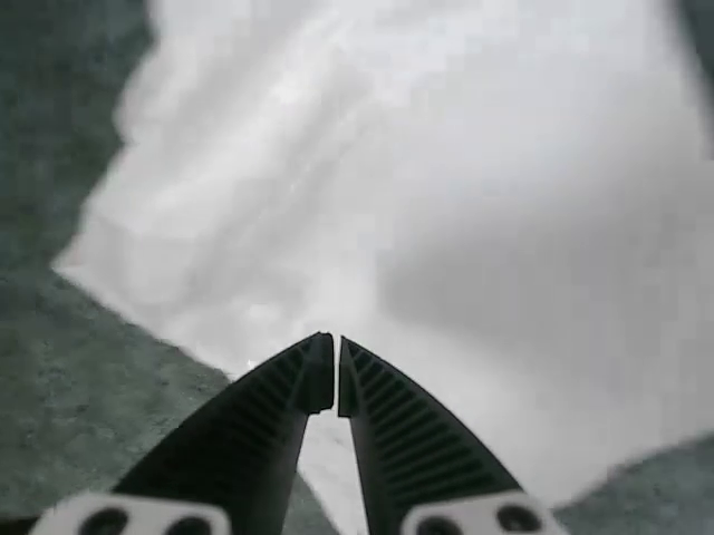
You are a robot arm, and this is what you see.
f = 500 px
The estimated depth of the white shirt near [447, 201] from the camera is 142 mm.
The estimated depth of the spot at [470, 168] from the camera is 137 mm.
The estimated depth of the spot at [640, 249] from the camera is 146 mm.
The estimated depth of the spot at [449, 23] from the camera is 120 mm.
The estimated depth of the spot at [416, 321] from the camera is 163 mm.
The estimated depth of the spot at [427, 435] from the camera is 96 mm.
